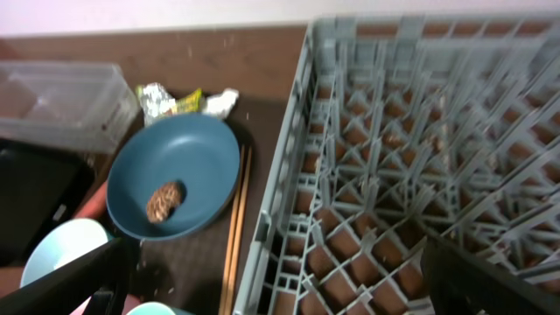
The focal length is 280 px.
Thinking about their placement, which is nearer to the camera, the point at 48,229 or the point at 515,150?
the point at 515,150

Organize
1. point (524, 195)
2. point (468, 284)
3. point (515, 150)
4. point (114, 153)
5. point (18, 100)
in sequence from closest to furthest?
point (468, 284), point (524, 195), point (515, 150), point (114, 153), point (18, 100)

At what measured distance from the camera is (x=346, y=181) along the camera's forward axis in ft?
1.247

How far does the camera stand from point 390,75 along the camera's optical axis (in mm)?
463

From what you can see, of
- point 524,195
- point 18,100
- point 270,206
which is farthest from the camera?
point 18,100

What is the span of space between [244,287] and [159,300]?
17.0cm

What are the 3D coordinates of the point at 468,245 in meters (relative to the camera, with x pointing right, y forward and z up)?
(0.218, 0.321, -0.102)

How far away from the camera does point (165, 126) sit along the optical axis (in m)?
0.457

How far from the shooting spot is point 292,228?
0.373 meters

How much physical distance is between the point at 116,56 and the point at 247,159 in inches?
18.35

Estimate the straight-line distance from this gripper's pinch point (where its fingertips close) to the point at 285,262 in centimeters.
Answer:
27.4

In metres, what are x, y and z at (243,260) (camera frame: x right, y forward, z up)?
(-0.043, 0.366, -0.135)

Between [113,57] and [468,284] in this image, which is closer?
[468,284]

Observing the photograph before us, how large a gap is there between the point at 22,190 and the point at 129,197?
0.243 metres

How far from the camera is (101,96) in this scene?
44.5 cm

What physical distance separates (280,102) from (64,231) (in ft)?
1.224

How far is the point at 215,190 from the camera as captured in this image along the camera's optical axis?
0.422 meters

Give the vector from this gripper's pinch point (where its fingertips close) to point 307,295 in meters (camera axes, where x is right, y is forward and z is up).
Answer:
(0.035, 0.233, -0.127)

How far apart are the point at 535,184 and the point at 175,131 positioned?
19.68 inches

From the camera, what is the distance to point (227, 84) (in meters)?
0.546

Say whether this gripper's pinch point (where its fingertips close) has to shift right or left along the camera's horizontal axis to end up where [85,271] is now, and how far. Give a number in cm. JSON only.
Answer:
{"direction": "left", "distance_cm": 4.7}

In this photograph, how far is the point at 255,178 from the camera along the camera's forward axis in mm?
425

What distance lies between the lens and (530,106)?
39.1 cm

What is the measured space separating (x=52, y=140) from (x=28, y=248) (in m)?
0.193

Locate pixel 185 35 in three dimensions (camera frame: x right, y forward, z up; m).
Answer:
(-0.214, 0.657, 0.280)

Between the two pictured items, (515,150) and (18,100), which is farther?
(18,100)

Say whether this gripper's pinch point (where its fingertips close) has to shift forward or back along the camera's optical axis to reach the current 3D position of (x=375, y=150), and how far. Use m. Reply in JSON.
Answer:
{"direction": "forward", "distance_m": 0.238}
